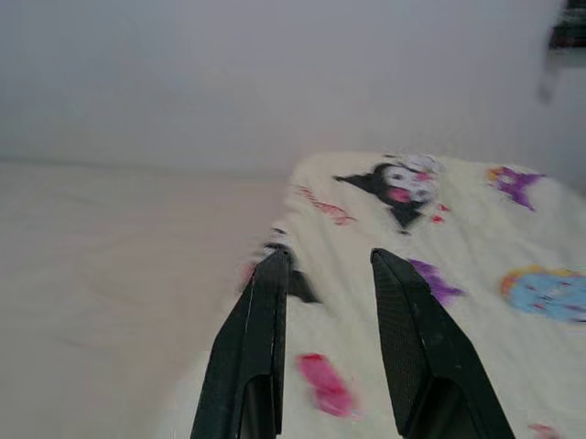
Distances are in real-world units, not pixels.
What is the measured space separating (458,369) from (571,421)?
17.04 inches

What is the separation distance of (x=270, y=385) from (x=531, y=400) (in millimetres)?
444

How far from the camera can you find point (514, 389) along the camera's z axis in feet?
1.312

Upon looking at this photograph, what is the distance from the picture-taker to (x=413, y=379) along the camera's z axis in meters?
0.073

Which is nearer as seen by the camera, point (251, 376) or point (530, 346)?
point (251, 376)

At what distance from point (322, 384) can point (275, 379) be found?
33.6 centimetres

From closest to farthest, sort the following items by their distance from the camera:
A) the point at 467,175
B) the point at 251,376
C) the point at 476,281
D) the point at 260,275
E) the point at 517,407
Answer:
the point at 251,376, the point at 260,275, the point at 517,407, the point at 476,281, the point at 467,175

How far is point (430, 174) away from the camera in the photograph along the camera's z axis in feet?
2.618

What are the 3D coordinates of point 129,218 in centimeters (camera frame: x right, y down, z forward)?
(-38.2, 0.9, 86.0)

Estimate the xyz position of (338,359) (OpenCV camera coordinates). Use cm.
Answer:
(5.1, 16.4, 41.3)

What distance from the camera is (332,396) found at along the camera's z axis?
0.364 meters

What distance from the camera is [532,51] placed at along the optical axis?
2.587ft

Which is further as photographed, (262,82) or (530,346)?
(262,82)

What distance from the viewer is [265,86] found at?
0.881 m

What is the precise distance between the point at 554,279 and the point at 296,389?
443 millimetres

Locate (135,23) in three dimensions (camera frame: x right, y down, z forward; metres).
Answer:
(-0.376, -0.455, 0.871)

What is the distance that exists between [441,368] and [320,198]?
0.688 meters

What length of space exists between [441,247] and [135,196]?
2.402 feet

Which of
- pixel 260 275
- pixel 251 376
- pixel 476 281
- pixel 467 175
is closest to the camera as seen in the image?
pixel 251 376

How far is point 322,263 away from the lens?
583mm

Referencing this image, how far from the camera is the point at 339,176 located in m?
0.814

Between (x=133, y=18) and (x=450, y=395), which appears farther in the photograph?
(x=133, y=18)

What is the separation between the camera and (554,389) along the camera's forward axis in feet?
1.312
